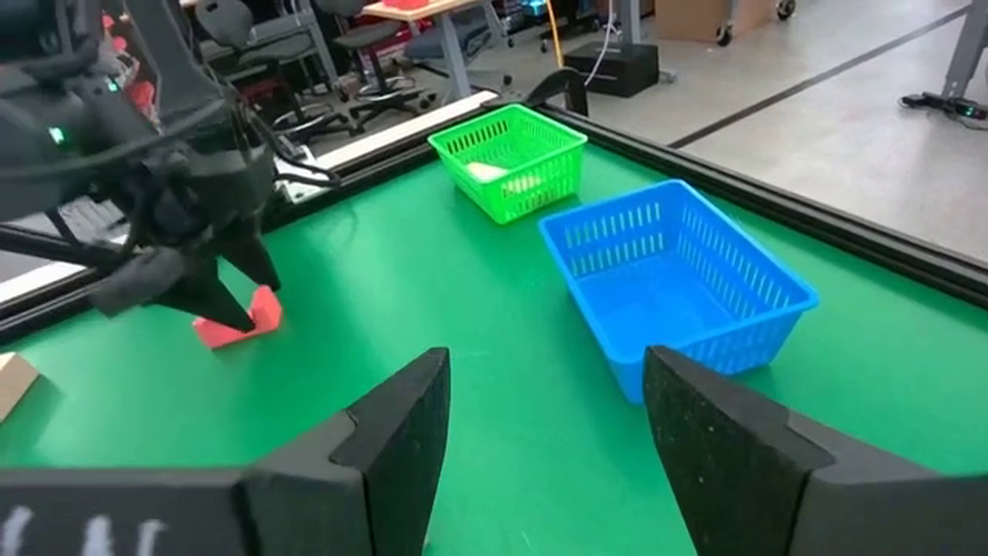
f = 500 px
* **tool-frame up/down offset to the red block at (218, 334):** down 5.2 inches
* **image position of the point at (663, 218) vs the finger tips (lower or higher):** higher
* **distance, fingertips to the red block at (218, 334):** 15.3 inches
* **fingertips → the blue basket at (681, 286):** 10.8 inches
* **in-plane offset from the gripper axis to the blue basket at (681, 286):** right 4.8 inches, then down 2.9 inches
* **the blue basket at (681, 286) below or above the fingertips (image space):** above
